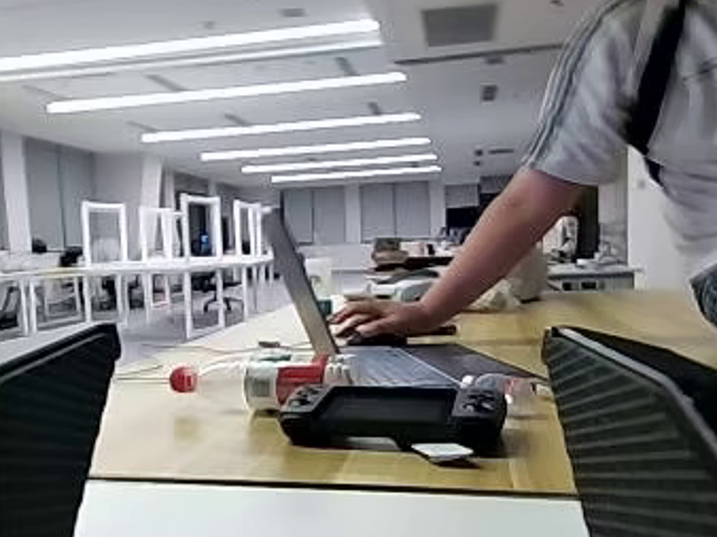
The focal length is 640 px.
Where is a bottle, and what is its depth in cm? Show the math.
Position in the image: (251, 380)
Opposite edges: (258, 357), (258, 410)
Apparent span = 410 - 357 = 53 px
Real span: about 5.6 cm
Distance from the camera = focal length * real span / apparent span = 640 * 5.6 / 53 = 67.6 cm
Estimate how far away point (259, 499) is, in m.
0.461
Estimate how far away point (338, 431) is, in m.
0.570
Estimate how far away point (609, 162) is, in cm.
93.7
